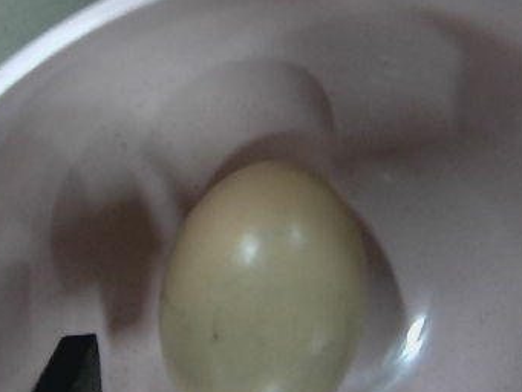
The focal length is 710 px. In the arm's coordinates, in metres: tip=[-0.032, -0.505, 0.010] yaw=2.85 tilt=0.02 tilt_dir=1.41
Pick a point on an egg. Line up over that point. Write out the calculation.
Egg: at (262, 297)
Going straight down, the gripper lands at: (308, 351)
Offset right in the picture ≈ -0.010 m
Offset up in the picture ≈ 0.021 m
Picture right, in the arm's axes = (cos(yaw), sin(yaw)) = (cos(2.85), sin(2.85)) = (-0.958, 0.287)
Picture up, in the arm's axes = (-sin(yaw), cos(yaw)) = (-0.287, -0.958)
Move = offset right * picture right + offset up * picture up = -0.010 * (-0.958, 0.287) + 0.021 * (-0.287, -0.958) = (0.004, -0.023) m
Target = tip + move = (-0.032, -0.505) + (0.004, -0.023) = (-0.028, -0.528) m
Distance to move = sqrt(0.004^2 + (-0.023)^2) = 0.023 m
Lined up to begin with (within 0.02 m)? 0.023 >= 0.02, so no
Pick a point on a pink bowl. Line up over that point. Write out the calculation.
Pink bowl: at (495, 111)
Going straight down, the gripper lands at: (308, 351)
Offset right in the picture ≈ 0.044 m
Offset up in the picture ≈ 0.053 m
Picture right, in the arm's axes = (cos(yaw), sin(yaw)) = (cos(2.85), sin(2.85)) = (-0.958, 0.287)
Picture up, in the arm's axes = (-sin(yaw), cos(yaw)) = (-0.287, -0.958)
Move = offset right * picture right + offset up * picture up = 0.044 * (-0.958, 0.287) + 0.053 * (-0.287, -0.958) = (-0.057, -0.038) m
Target = tip + move = (-0.032, -0.505) + (-0.057, -0.038) = (-0.089, -0.543) m
Distance to move = sqrt((-0.057)^2 + (-0.038)^2) = 0.069 m
Lined up to begin with (within 0.02 m)? 0.069 >= 0.02, so no
